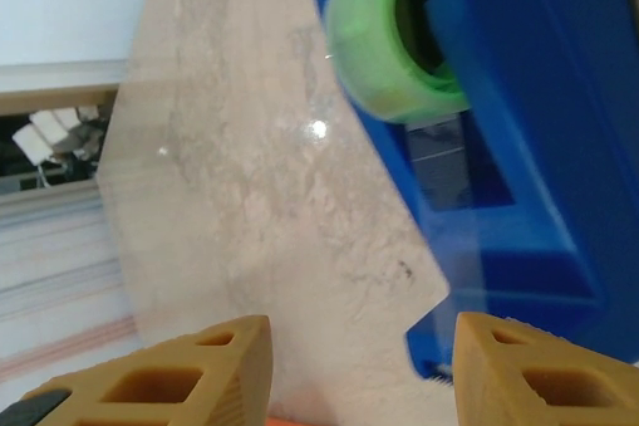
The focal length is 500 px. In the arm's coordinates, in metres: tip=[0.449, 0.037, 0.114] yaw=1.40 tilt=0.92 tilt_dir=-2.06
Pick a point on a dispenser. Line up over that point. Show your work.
Dispenser: at (565, 111)
Going straight down, the gripper lands at: (519, 266)
Gap right in the image ≈ 0.007 m
Gap up in the image ≈ 0.040 m
Image right, in the arm's axes = (cos(yaw), sin(yaw)) = (cos(1.40), sin(1.40)) = (0.170, 0.985)
Image up, in the arm's axes = (-sin(yaw), cos(yaw)) = (-0.985, 0.170)
Move = gap right × image right + gap up × image up = 0.007 × (0.170, 0.985) + 0.040 × (-0.985, 0.170) = (-0.038, 0.014) m
Goal = tip + move = (0.449, 0.037) + (-0.038, 0.014) = (0.411, 0.051) m
Distance to move = √((-0.038)² + 0.014²) = 0.040 m
Lined up already (within 0.02 m)? 0.040 ≥ 0.02, so no
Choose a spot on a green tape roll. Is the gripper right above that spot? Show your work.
Green tape roll: at (389, 48)
Going straight down, the gripper lands at: (519, 266)
Gap right in the image ≈ -0.015 m
Gap up in the image ≈ 0.053 m
Image right, in the arm's axes = (cos(yaw), sin(yaw)) = (cos(1.40), sin(1.40)) = (0.170, 0.985)
Image up, in the arm's axes = (-sin(yaw), cos(yaw)) = (-0.985, 0.170)
Move = gap right × image right + gap up × image up = -0.015 × (0.170, 0.985) + 0.053 × (-0.985, 0.170) = (-0.055, -0.006) m
Goal = tip + move = (0.449, 0.037) + (-0.055, -0.006) = (0.394, 0.031) m
Distance to move = √((-0.055)² + (-0.006)²) = 0.055 m
Lined up (within 0.02 m)? 0.055 ≥ 0.02, so no
